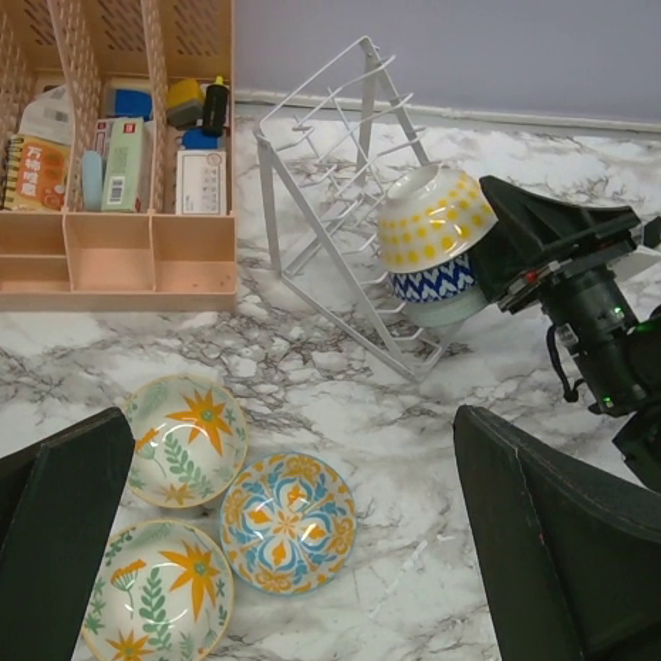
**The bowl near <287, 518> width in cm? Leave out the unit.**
11.8

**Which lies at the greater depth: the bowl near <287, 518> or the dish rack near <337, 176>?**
dish rack

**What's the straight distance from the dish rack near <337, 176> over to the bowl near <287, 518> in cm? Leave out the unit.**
41.6

